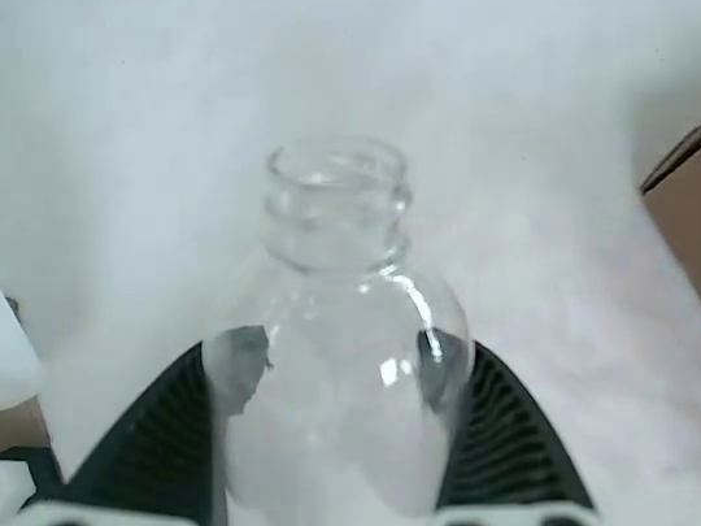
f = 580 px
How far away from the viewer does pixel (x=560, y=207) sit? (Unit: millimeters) 211
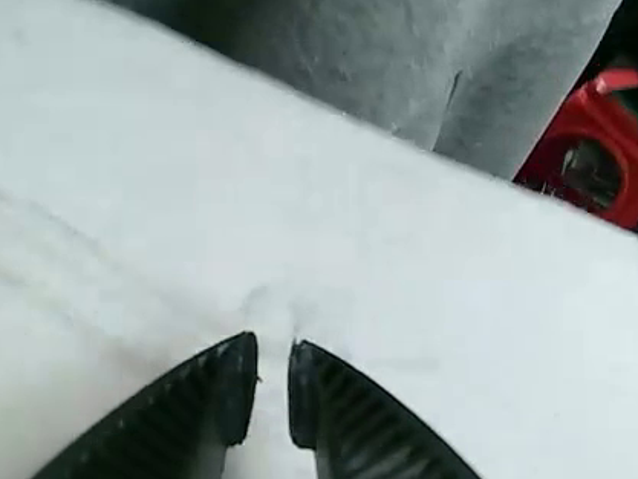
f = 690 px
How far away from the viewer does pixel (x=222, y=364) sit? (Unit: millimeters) 120
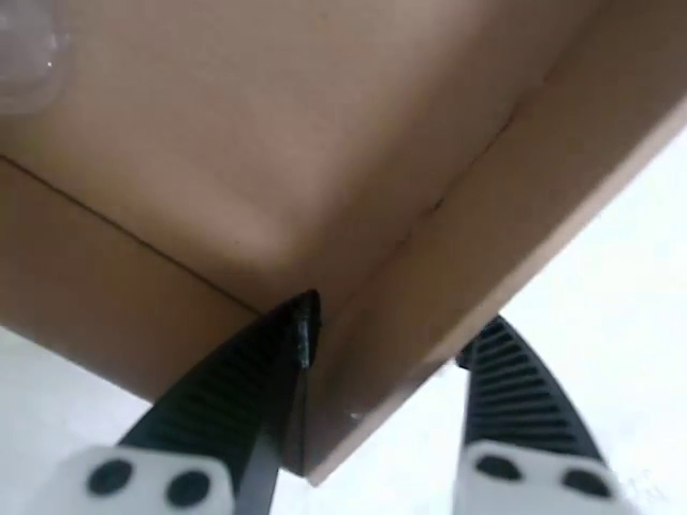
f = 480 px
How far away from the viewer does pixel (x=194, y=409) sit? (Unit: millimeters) 91
